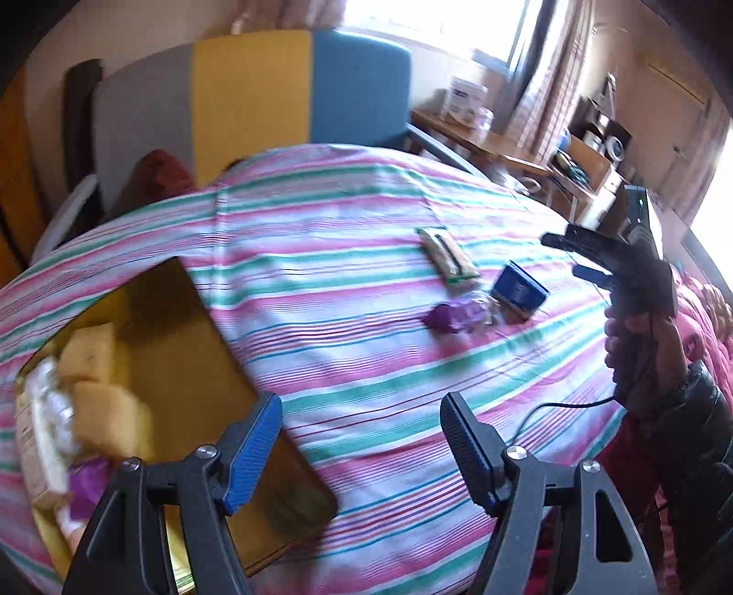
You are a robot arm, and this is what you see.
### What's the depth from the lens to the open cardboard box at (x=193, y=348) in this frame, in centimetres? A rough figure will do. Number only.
24

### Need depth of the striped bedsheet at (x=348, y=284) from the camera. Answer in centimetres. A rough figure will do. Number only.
32

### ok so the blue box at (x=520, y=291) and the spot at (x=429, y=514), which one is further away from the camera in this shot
blue box at (x=520, y=291)

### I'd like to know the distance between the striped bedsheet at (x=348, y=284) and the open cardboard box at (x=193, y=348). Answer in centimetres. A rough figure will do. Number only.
19

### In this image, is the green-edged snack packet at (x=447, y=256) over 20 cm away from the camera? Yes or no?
Yes.

